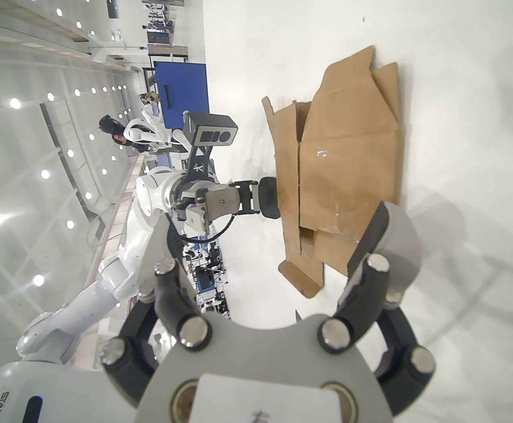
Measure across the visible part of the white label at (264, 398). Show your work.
Physical size: about 3.4 cm
Edge pixels: (194, 398), (338, 398)
Size in the image = 338 - 194 = 144 px
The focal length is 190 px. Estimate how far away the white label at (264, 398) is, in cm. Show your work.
Distance = focal length * physical size / size in the image = 190 * 3.4 / 144 = 4.5 cm
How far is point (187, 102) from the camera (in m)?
1.24
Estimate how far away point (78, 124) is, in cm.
474.9
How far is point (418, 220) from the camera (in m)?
0.11
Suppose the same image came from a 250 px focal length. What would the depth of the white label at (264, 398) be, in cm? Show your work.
Distance = focal length * physical size / size in the image = 250 * 3.4 / 144 = 5.9 cm
